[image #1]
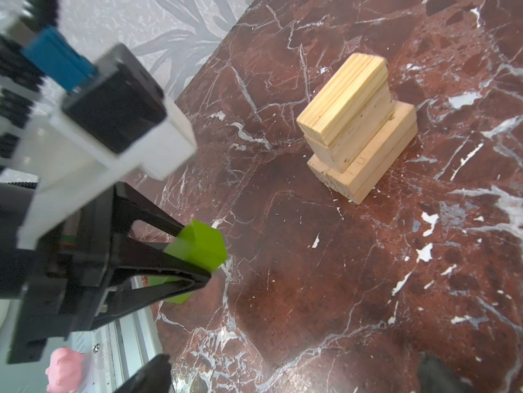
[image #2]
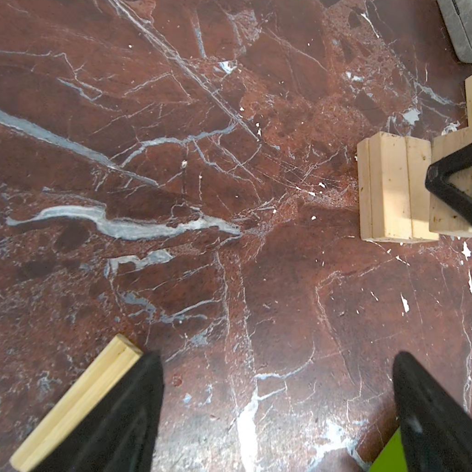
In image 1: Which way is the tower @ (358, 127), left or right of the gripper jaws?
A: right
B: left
A

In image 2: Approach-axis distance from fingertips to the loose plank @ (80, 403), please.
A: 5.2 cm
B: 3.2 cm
B

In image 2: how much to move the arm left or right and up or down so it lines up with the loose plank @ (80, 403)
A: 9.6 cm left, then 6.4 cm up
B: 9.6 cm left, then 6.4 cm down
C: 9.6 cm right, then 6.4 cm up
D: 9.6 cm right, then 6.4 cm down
B

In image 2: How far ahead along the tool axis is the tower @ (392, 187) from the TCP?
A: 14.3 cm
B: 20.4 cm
A

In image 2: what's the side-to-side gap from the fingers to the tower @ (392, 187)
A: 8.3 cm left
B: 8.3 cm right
B

